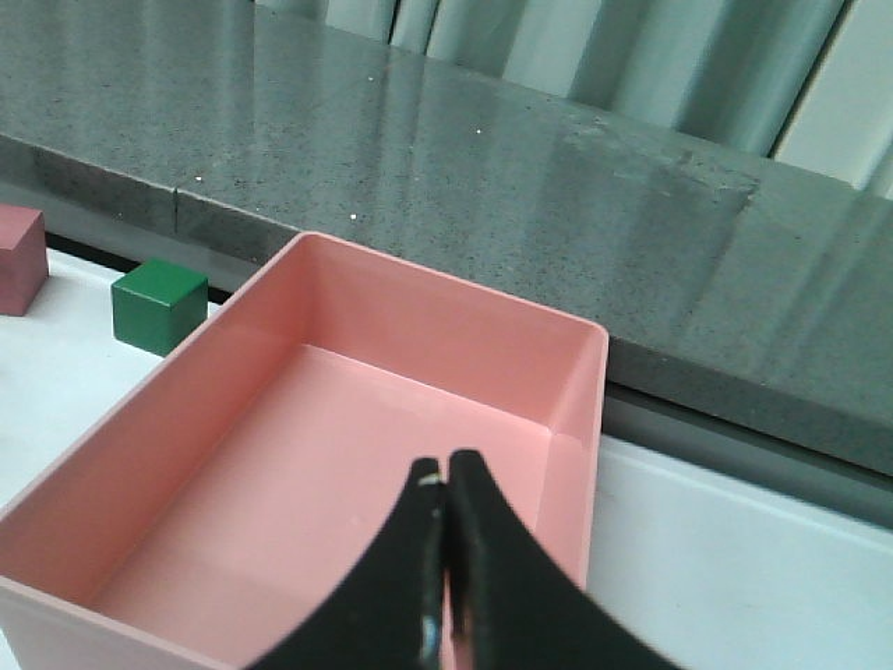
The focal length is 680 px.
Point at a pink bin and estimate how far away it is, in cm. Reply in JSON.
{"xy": [184, 536], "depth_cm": 38.8}
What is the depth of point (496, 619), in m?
0.069
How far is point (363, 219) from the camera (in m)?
0.564
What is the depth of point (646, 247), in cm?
64.7
